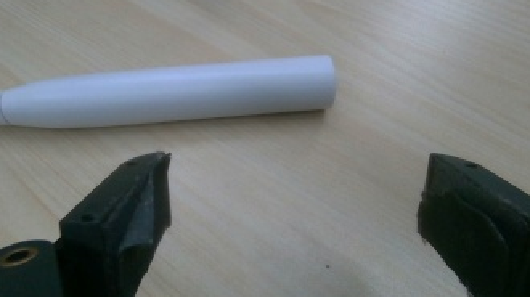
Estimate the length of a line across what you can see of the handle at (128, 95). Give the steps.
True size ≈ 2.4 cm
Edges: (127, 71), (131, 124)
Apparent size = sqrt((131 - 127)^2 + (124 - 71)^2) = 53 px
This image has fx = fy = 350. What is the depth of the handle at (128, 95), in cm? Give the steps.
Depth = focal length * true size / apparent size = 350 * 2.4 / 53 = 15.8 cm
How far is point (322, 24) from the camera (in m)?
0.205
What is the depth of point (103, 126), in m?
0.165
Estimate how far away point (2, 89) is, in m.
0.185
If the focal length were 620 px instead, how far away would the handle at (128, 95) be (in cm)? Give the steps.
Depth = focal length * true size / apparent size = 620 * 2.4 / 53 = 28.1 cm
